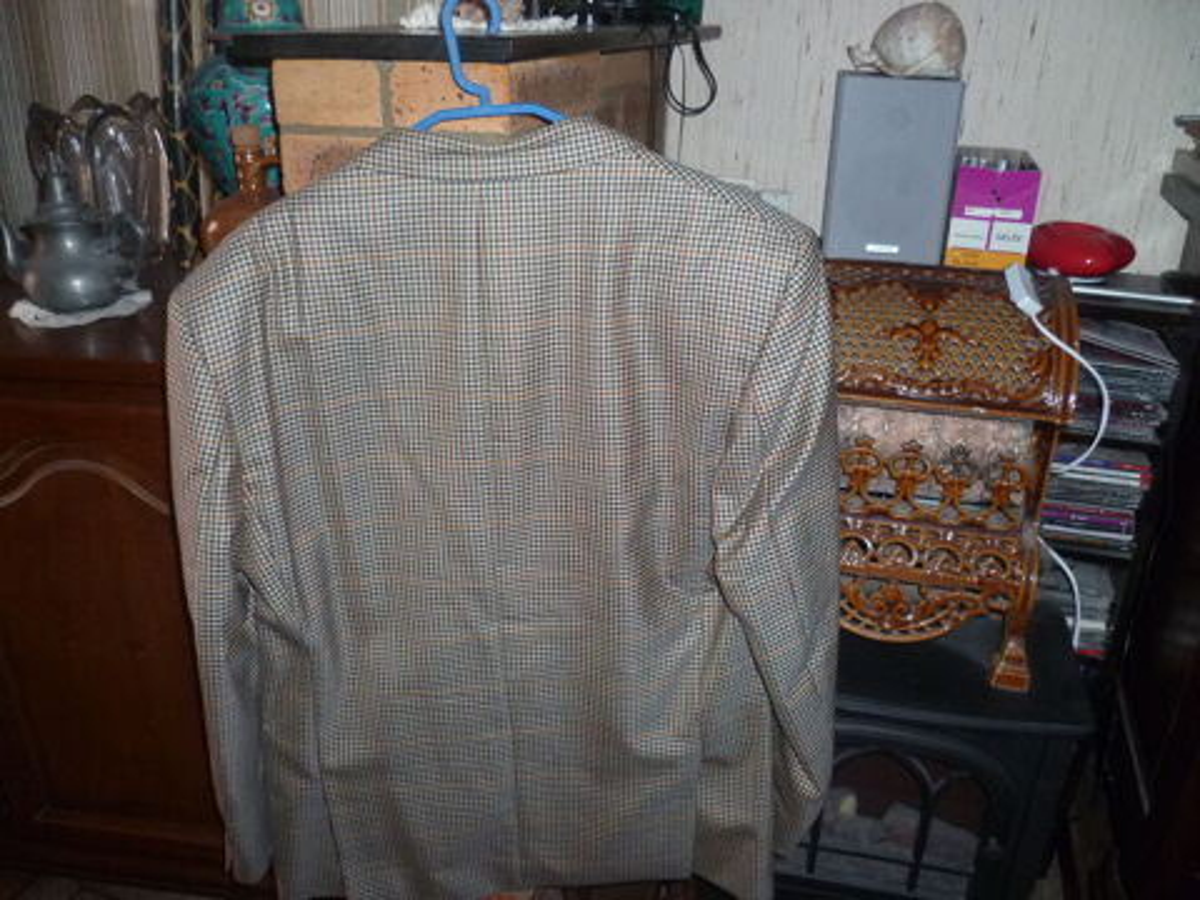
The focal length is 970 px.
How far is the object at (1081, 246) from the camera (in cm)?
116.7
